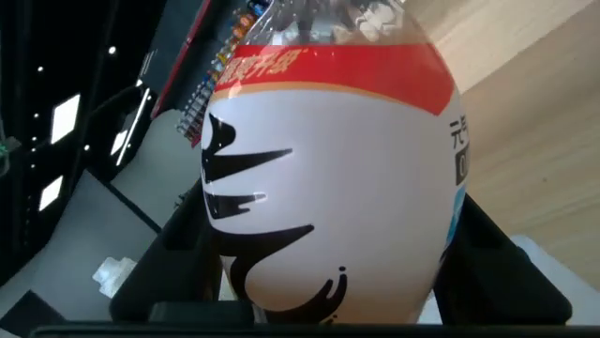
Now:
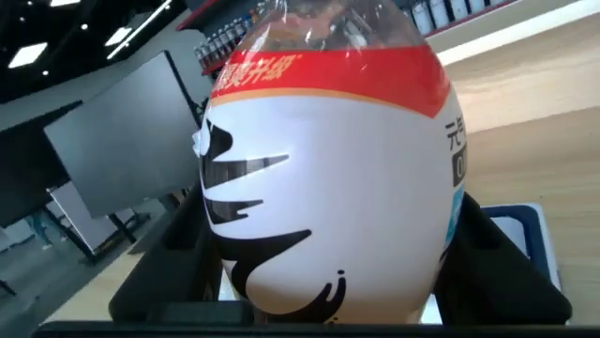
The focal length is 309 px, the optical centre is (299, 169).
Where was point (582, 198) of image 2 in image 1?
out of view
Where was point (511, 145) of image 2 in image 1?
[489, 111]
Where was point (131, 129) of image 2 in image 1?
[107, 251]
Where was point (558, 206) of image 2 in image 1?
[578, 184]
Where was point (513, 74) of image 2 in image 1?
[451, 27]
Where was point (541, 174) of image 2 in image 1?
[538, 139]
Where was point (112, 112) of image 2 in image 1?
[83, 242]
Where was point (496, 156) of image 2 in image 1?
[476, 132]
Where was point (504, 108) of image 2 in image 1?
[463, 67]
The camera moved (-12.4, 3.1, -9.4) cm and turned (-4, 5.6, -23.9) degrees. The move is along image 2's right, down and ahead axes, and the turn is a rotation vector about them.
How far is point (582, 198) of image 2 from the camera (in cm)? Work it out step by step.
Same point in image 1: out of view, so can't triangulate
Estimated depth ≈ 33.0 cm
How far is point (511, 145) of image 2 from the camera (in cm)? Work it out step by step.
Same point in image 1: (489, 111)
Lens distortion: small
With the camera's turn undone = (489, 111) rotated by (4, -5.6, 23.9) degrees = (462, 165)
Shift in x = 462 − 511 = -49 px
Pixels from centre = 462 − 299 = 163 px
Depth = (focal length × move right − pixels from centre × move ahead) ÷ shift = (309 × (-12.4) − 163 × (-9.4)) ÷ (-49) = (-3831.6 − (-1532.2)) ÷ (-49) = -2299.4 ÷ (-49) = 46.9 cm
